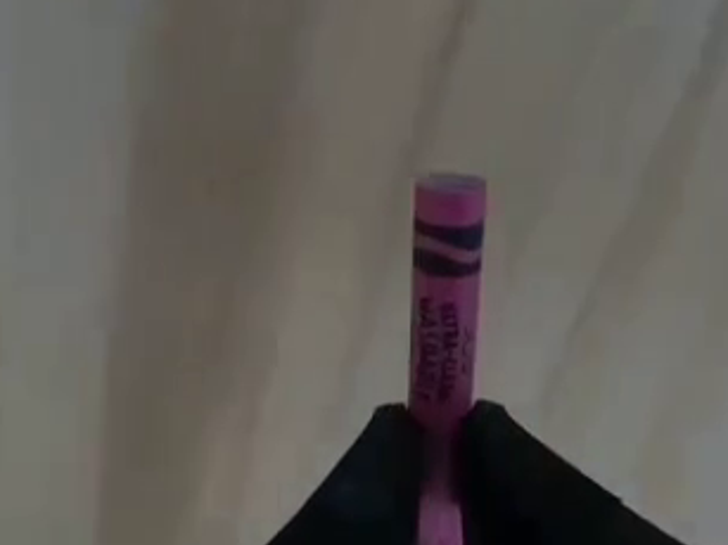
nearest to cam (pixel [84, 79]|the pink-purple crayon located at [444, 302]) = The pink-purple crayon located at [444, 302].
nearest to cam (pixel [480, 465]|pixel [653, 39]) = Pixel [480, 465].
nearest to cam (pixel [29, 302]|pixel [674, 39]) = Pixel [674, 39].
nearest to cam (pixel [288, 484]|pixel [202, 39]) = Pixel [202, 39].
distance from pixel [84, 79] to the pink-purple crayon located at [444, 302] = 82 mm.
